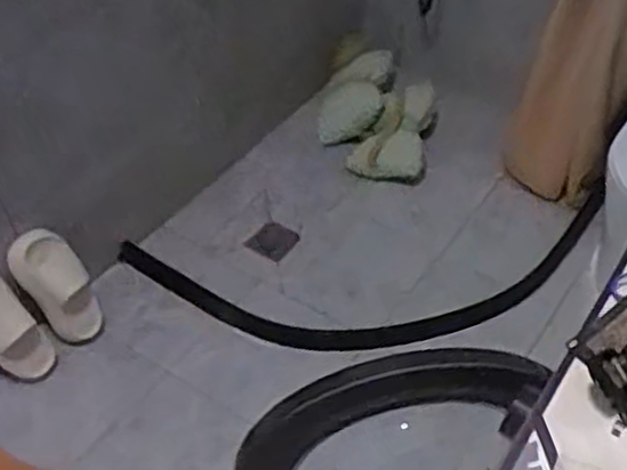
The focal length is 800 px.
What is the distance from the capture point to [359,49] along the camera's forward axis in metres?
2.068

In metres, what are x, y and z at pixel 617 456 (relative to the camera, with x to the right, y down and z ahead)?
(0.224, 0.164, 0.573)

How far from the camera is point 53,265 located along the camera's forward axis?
154.0cm

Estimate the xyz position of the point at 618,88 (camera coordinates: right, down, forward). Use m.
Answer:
(0.700, -0.338, 1.799)

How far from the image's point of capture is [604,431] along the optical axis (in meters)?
0.586

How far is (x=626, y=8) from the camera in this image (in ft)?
5.427

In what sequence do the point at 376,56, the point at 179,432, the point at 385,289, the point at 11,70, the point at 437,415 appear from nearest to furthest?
1. the point at 437,415
2. the point at 11,70
3. the point at 179,432
4. the point at 385,289
5. the point at 376,56

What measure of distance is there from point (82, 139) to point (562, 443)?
1.151 meters

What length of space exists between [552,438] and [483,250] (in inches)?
48.79

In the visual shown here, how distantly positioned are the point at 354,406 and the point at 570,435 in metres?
0.317

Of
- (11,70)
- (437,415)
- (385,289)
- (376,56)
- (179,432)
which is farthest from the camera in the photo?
(376,56)

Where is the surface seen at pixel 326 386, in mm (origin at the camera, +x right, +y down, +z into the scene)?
(14, 166, 883)

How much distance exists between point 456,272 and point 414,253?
0.110 m

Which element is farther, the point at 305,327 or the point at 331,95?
the point at 331,95

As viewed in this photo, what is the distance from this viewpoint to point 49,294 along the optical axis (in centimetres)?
154.7

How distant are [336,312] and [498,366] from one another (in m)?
0.845

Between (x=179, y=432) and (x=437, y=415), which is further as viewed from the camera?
(x=179, y=432)

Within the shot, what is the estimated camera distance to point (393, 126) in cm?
191.8

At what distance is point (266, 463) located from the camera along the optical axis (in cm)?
94.8

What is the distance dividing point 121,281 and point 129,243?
79 mm

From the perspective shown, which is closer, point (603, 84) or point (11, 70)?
point (11, 70)

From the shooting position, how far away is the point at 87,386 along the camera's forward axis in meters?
1.597

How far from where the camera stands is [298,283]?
1.717 meters
